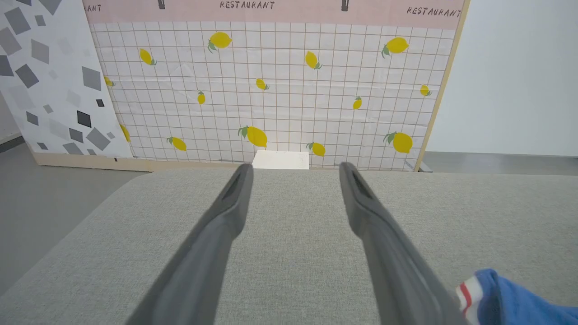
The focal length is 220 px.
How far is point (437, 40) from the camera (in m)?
0.715
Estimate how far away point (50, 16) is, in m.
0.724
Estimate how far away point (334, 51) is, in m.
0.750
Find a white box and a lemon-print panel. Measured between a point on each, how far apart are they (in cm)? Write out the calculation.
White box: at (281, 159), depth ≈ 87.6 cm
Lemon-print panel: at (271, 90), depth ≈ 82.0 cm
Difference across the image ≈ 26.3 cm
Depth difference = 87.6 - 82.0 = 5.6 cm
Total distance = sqrt(difference across the image^2 + depth difference^2) = sqrt(26.3^2 + 5.6^2) = 26.9 cm
